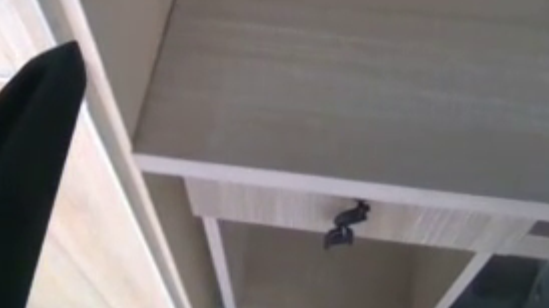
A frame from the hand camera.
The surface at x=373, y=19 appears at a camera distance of 55.9 centimeters.
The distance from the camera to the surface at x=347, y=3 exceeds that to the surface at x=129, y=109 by 8.9 centimeters.
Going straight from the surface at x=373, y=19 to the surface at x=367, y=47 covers 3.1 centimeters.
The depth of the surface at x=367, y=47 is 54.5 centimeters.
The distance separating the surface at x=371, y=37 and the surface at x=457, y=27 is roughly 7.5 centimeters.
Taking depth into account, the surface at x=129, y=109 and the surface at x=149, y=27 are 6.7 centimeters apart.
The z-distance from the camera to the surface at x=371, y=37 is 55.0 centimeters.
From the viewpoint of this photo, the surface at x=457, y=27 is 55.6 centimeters away.
